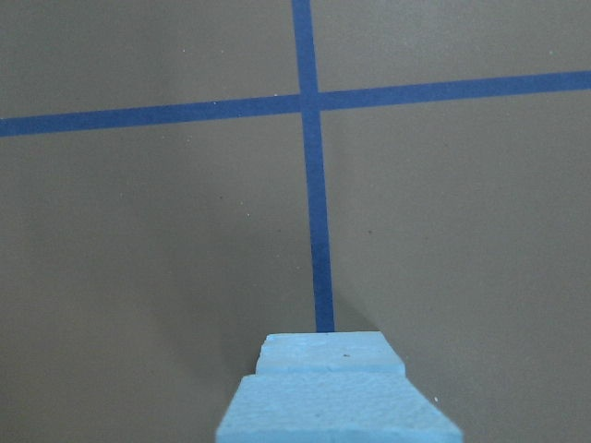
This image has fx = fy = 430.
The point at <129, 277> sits 23.6 centimeters from the camera.
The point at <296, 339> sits 21.7 centimeters from the camera.
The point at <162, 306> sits 23.5 centimeters from the camera.
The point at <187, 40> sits 23.5 centimeters from the camera.
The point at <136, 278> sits 23.5 centimeters from the camera.
